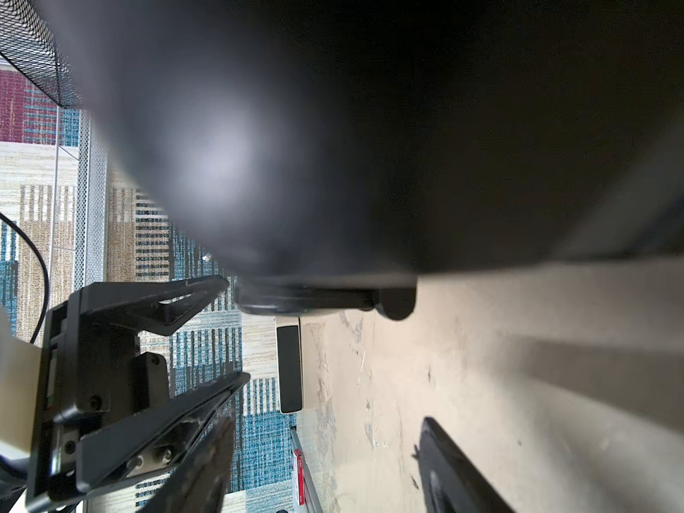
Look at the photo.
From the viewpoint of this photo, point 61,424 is 14.7 centimeters away.
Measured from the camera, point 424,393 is 16.0 centimeters away.
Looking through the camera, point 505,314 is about 11.0 centimeters away.
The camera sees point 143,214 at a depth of 57.7 centimeters.
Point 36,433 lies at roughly 14.3 centimeters from the camera.
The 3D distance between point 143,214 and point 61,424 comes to 53.1 centimeters.
